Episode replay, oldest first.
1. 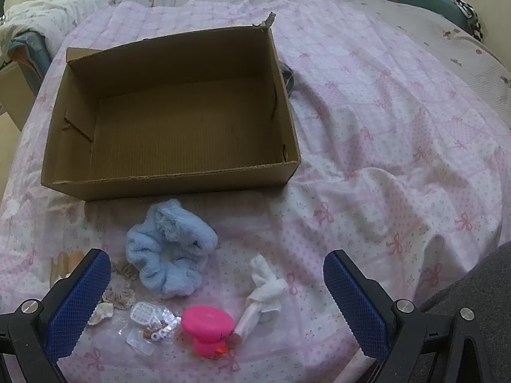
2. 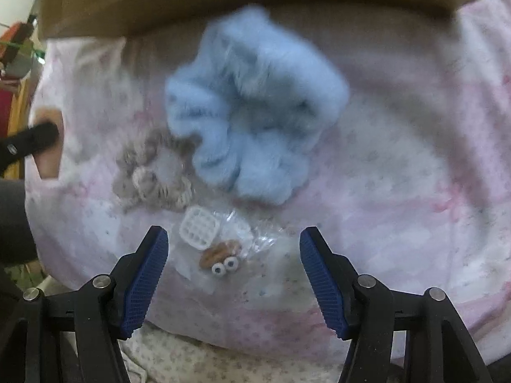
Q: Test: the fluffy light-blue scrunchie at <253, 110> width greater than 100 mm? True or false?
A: False
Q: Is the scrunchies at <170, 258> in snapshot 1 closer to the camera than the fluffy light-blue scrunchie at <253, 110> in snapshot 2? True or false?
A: False
